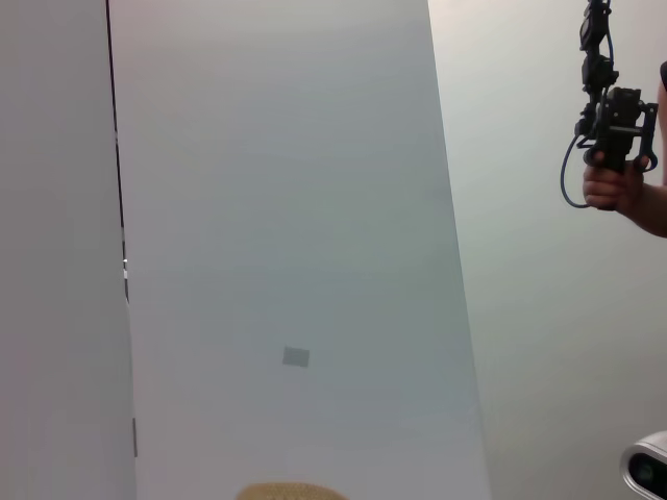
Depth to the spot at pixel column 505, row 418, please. Approx. 139.9 centimetres
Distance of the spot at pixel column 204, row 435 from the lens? Approx. 72.8 centimetres
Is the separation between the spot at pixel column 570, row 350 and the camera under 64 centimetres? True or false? False
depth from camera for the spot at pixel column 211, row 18 Approx. 77.9 centimetres
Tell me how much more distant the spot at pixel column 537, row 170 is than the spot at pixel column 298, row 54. Approx. 66.1 centimetres
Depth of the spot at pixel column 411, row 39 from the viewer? Approx. 76.2 centimetres
